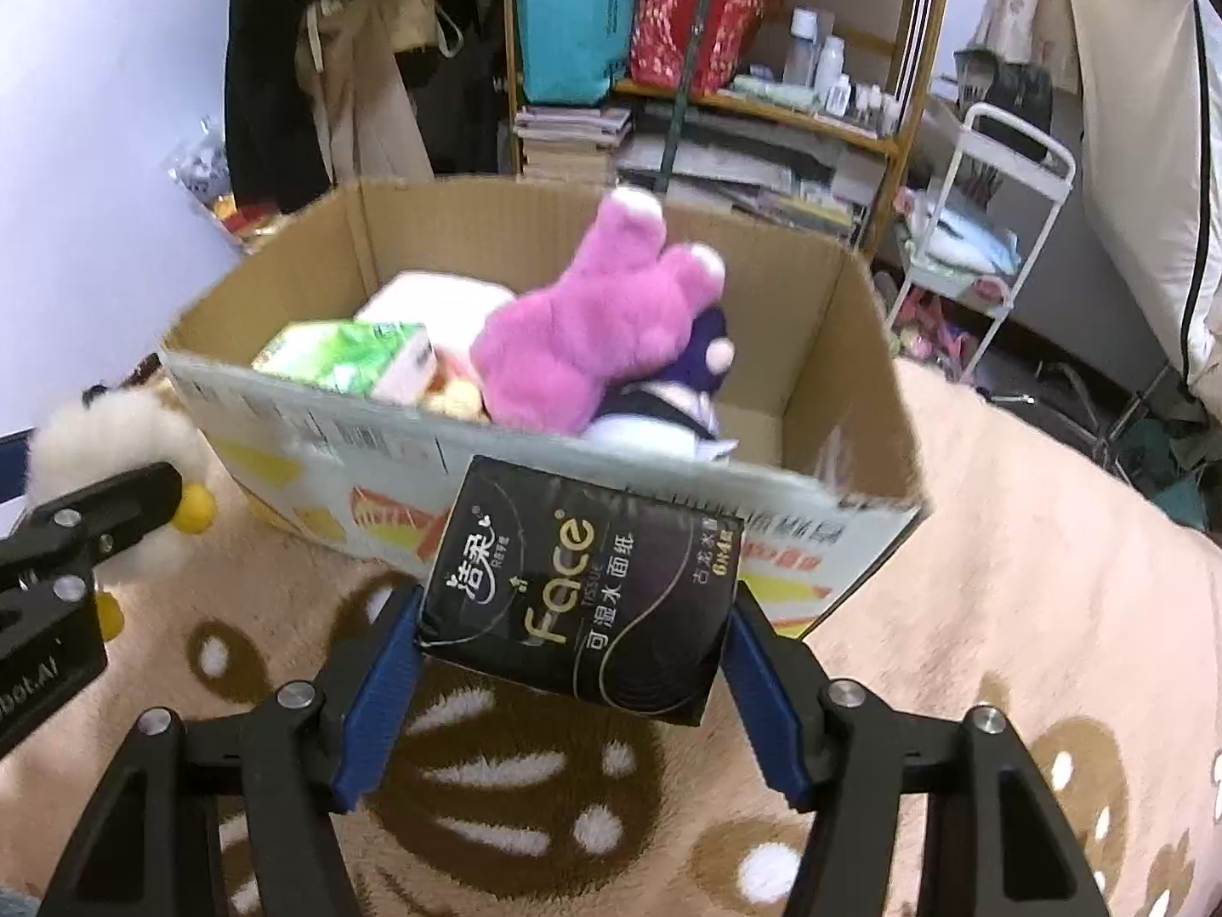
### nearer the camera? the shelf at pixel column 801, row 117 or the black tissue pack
the black tissue pack

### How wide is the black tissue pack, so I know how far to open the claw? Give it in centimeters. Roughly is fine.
6 cm

